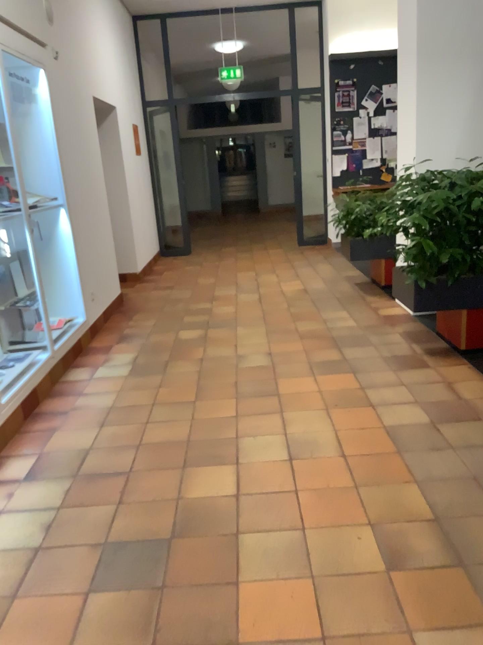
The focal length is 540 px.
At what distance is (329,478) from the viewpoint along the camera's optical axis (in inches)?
91.3

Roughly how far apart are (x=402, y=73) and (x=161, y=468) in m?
3.44

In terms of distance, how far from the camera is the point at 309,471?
2389 mm

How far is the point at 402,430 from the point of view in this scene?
266cm

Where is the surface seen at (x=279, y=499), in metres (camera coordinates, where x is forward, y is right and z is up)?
(2.21, 0.16, -0.75)

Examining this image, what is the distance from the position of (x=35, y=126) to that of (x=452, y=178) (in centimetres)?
301

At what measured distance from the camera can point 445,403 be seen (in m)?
2.90

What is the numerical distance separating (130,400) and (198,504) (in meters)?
1.18

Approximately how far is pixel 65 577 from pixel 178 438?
98 cm

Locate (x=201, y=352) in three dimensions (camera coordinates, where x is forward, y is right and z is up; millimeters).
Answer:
(3998, -291, -277)

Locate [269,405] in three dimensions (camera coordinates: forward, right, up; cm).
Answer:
(306, 16, -51)

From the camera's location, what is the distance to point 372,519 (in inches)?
80.4

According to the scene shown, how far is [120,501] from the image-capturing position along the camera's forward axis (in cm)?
227

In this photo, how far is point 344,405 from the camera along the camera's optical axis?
9.78 feet

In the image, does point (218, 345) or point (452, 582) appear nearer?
point (452, 582)

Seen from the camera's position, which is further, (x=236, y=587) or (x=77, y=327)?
(x=77, y=327)

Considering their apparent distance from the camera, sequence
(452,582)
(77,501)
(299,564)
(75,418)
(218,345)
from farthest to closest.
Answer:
(218,345) > (75,418) > (77,501) > (299,564) > (452,582)

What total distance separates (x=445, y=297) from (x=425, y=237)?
44 centimetres

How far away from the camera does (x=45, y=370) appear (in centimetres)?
358

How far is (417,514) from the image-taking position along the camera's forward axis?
2047 mm

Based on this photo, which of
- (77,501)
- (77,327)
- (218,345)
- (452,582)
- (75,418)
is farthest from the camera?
(77,327)

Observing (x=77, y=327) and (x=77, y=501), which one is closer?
(x=77, y=501)

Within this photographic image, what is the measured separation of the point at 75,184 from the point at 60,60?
996 mm
